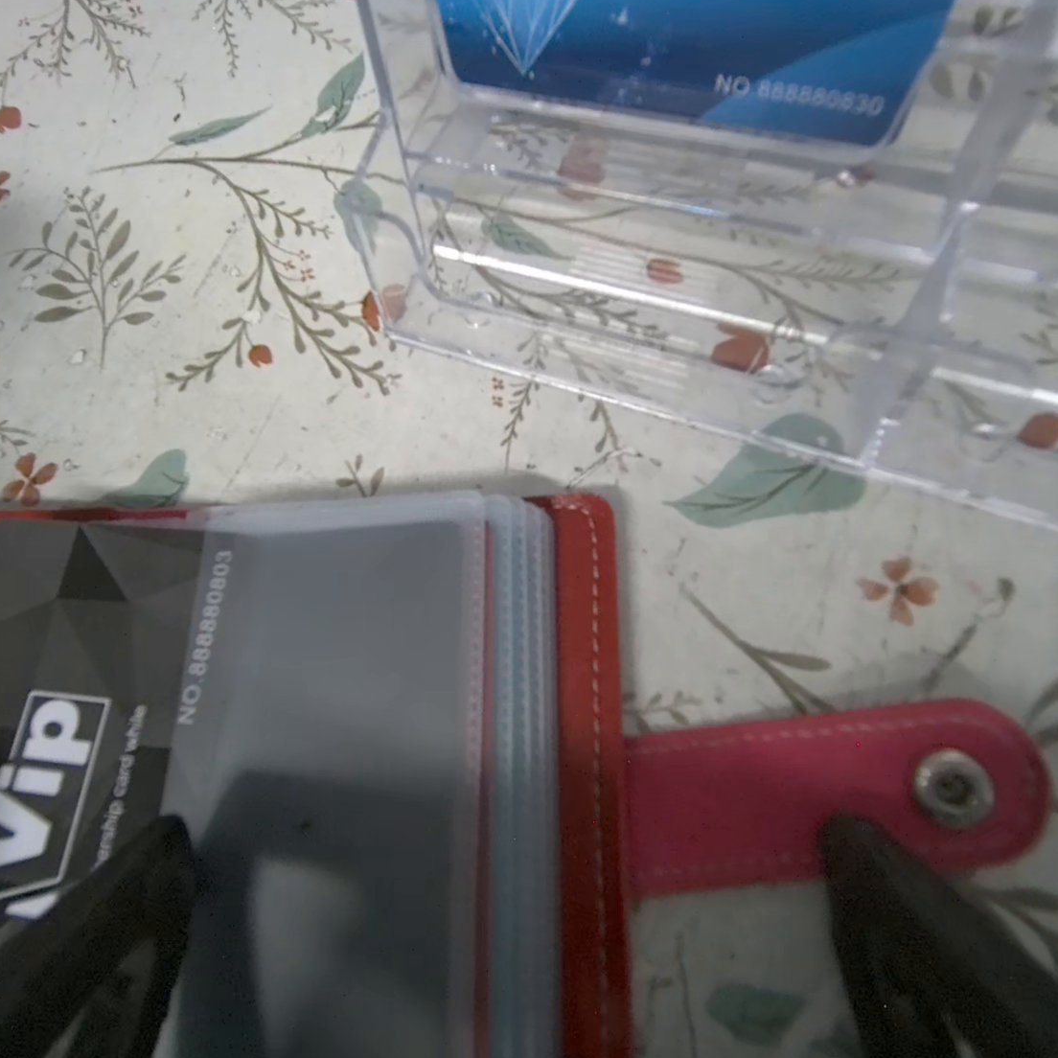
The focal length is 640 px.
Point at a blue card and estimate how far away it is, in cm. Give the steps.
Location: (701, 26)
Edges: (444, 35), (940, 35)
Apparent span = 940 − 444 = 496 px
Actual span ≈ 8.3 cm
Depth = focal length × actual span ÷ apparent span = 640 × 8.3 ÷ 496 = 10.7 cm
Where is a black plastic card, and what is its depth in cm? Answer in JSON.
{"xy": [57, 643], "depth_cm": 10.7}
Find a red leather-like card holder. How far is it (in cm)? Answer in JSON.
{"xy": [586, 723], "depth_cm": 10.3}
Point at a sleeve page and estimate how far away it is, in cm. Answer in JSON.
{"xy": [363, 684], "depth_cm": 10.1}
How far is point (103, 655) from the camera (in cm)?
10.6
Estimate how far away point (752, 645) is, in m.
0.109
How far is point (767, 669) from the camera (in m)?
0.108
